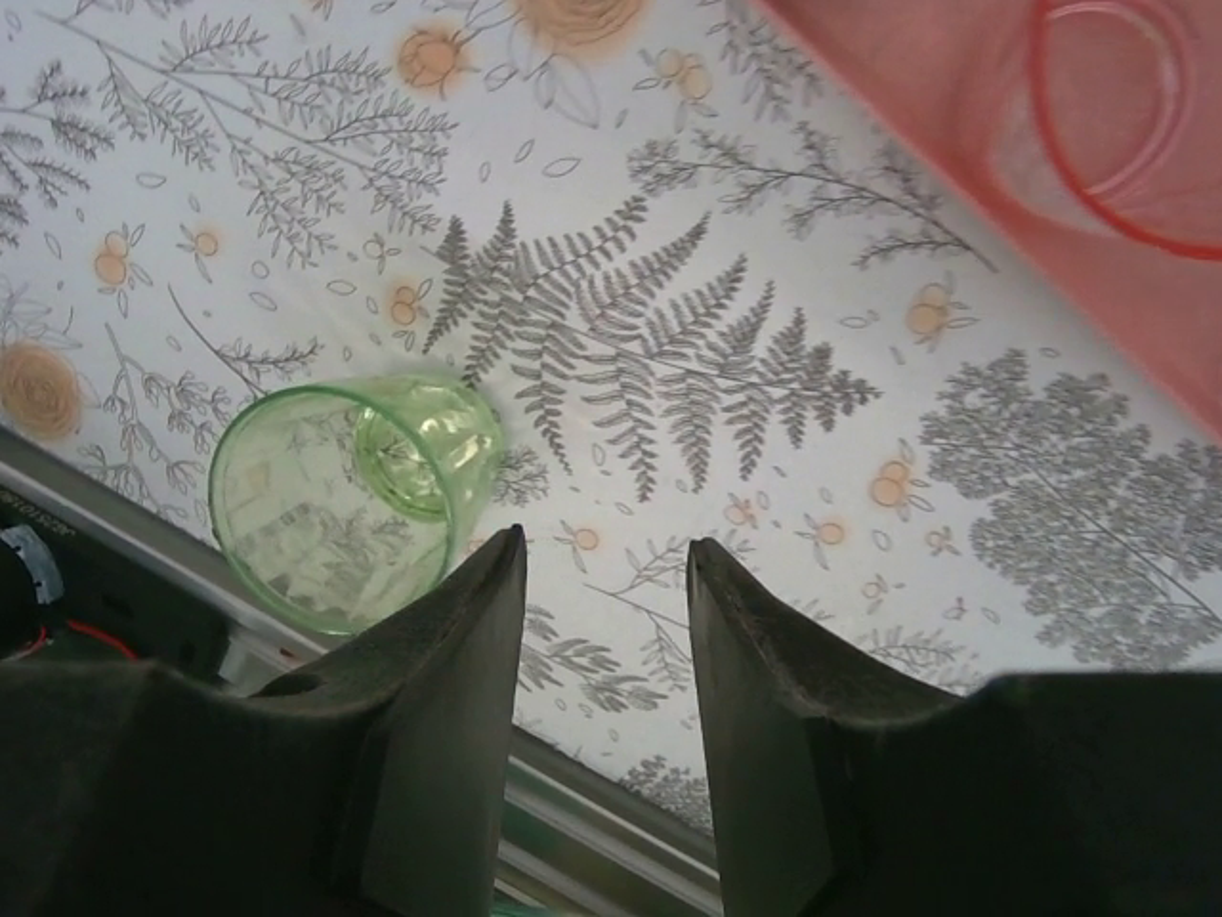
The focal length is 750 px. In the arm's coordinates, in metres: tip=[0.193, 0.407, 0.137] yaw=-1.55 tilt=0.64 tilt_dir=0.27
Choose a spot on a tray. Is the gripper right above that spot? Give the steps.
Tray: pixel (898, 96)
Where the gripper would land: (673, 427)
Offset right in the picture ≈ 0.066 m
Offset up in the picture ≈ 0.106 m
Picture right, in the arm's axes = (cos(yaw), sin(yaw)) = (cos(-1.55), sin(-1.55)) = (0.021, -1.000)
Picture up, in the arm's axes = (-sin(yaw), cos(yaw)) = (1.000, 0.021)
Move = offset right × picture right + offset up × picture up = 0.066 × (0.021, -1.000) + 0.106 × (1.000, 0.021) = (0.107, -0.064) m
Target = tip + move = (0.193, 0.407) + (0.107, -0.064) = (0.300, 0.343) m
Length of the move = √(0.107² + (-0.064)²) = 0.125 m
Lined up (within 0.02 m)? 0.125 ≥ 0.02, so no
